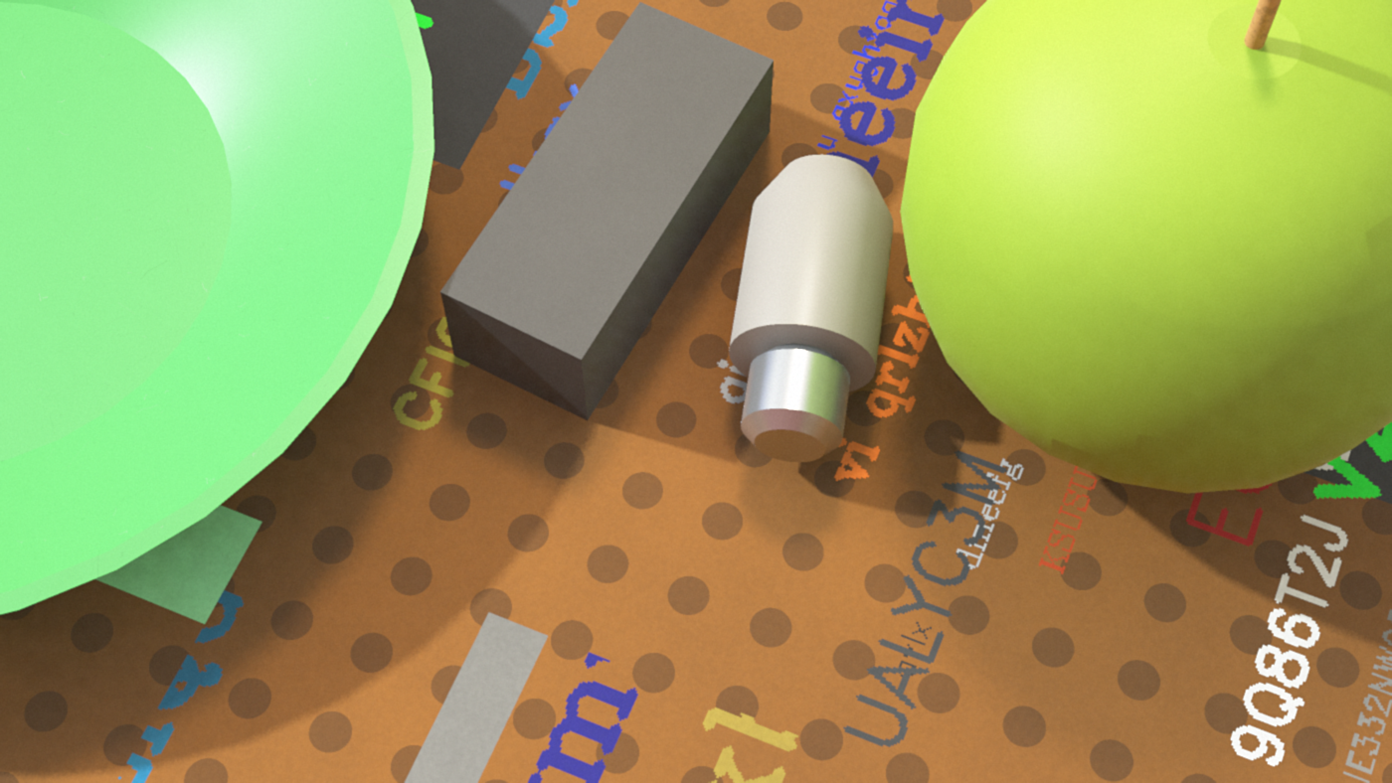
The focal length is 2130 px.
- point column 1261, row 66 vs point column 304, row 310 farther: Point column 304, row 310.
- shallower of point column 1033, row 410 and point column 250, row 269: Point column 1033, row 410.
- distance camera to the plug @ column 810, row 304: 0.303 m.
- Euclidean distance the plug @ column 810, row 304 to the block @ column 609, row 210: 0.034 m.
- estimated depth of the block @ column 609, row 210: 0.313 m.
- estimated depth of point column 736, row 765: 0.294 m.
